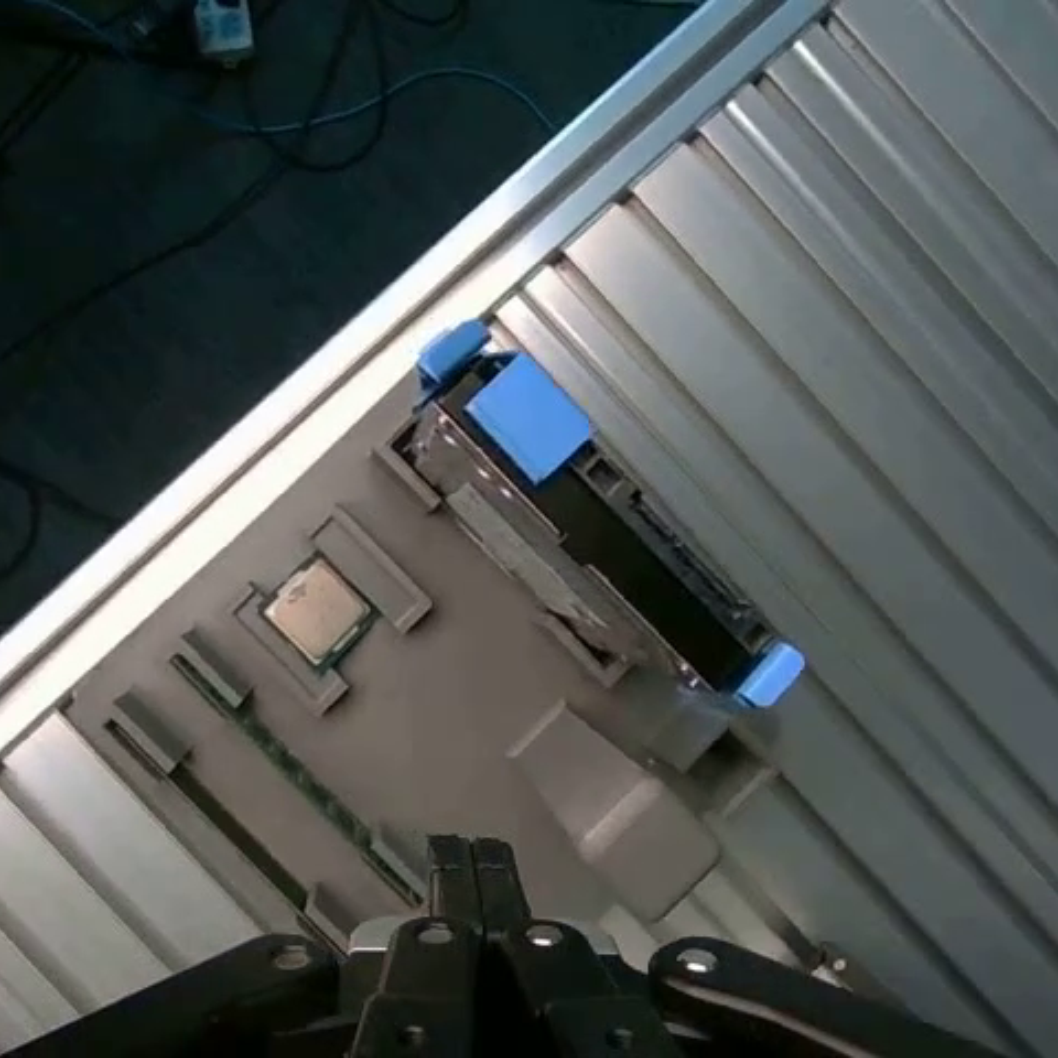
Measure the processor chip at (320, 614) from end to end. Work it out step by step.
True span ≈ 3.6 cm
Edge pixels: (287, 581), (350, 645)
Apparent span = √((350 - 287)² + (645 - 581)²) = 90 px
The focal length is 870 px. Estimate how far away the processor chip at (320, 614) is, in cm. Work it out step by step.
Depth = focal length · true span / apparent span = 870 · 3.6 / 90 = 34.8 cm
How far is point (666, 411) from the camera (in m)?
0.372
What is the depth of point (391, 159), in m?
1.202
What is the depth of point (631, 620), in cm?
22.0
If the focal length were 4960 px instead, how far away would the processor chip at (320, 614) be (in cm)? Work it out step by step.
Depth = focal length · true span / apparent span = 4960 · 3.6 / 90 = 198.4 cm
